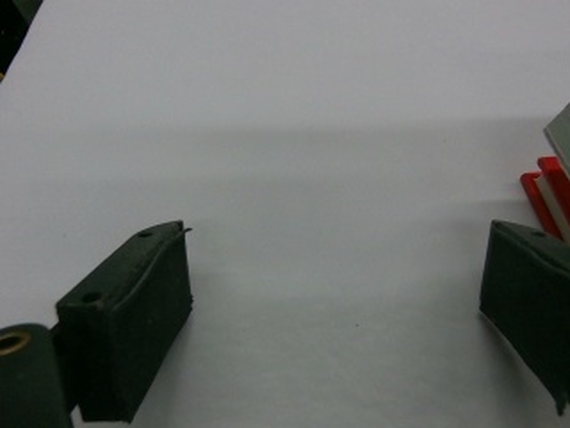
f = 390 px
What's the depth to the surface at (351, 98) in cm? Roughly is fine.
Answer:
~14 cm
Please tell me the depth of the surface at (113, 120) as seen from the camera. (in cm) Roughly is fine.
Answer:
~14 cm
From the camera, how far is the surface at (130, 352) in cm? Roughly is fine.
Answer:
~7 cm
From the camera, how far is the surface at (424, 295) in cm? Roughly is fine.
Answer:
~10 cm
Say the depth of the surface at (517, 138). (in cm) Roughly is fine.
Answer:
~13 cm
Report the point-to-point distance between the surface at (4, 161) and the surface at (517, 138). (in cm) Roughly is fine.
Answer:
~17 cm
